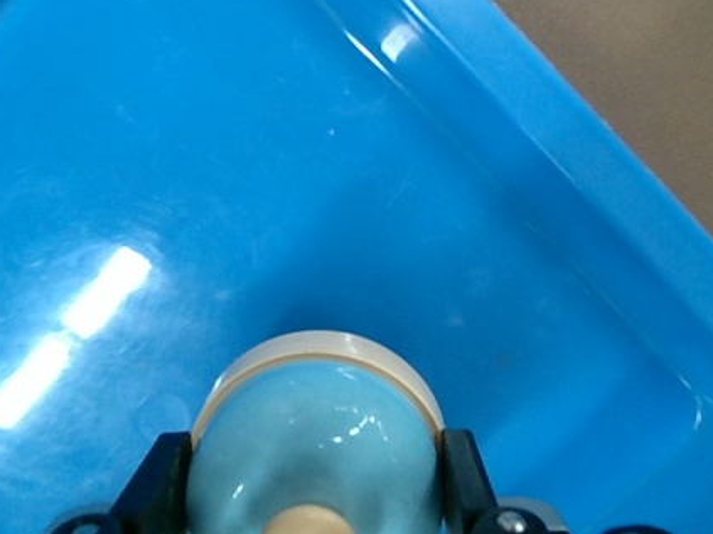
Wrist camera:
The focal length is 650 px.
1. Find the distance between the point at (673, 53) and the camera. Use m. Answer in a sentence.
In this image, the depth of the point at (673, 53) is roughly 0.17 m.
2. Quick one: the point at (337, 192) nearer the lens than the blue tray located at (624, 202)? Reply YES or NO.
NO
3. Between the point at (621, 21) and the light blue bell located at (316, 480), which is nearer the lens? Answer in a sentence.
Comparing the light blue bell located at (316, 480) with the point at (621, 21), the nearer to the camera is the light blue bell located at (316, 480).
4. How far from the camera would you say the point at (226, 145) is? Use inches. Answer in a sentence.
The distance between the lens and the point at (226, 145) is 7 in.
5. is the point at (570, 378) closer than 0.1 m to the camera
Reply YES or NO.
NO
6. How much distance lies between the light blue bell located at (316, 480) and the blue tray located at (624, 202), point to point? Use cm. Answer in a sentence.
Going straight from the light blue bell located at (316, 480) to the blue tray located at (624, 202) covers 9 cm.
